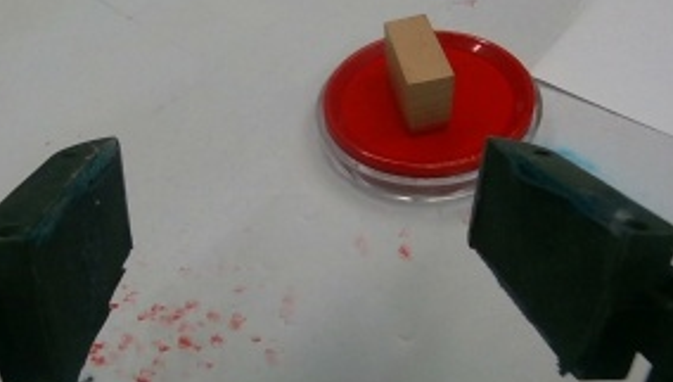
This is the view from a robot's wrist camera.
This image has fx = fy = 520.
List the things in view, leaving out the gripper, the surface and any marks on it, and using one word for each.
Block, dish

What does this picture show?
Two dark gripper fingers are over a white, red-speckled surface, with a wooden block standing on a round red dish with a clear rim beyond them.

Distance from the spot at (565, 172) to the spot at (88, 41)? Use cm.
About 26.2 centimetres.

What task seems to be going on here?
The gripper seems to be about to pick up or place something near the red dish.

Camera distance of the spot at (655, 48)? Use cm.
About 22.0 centimetres.

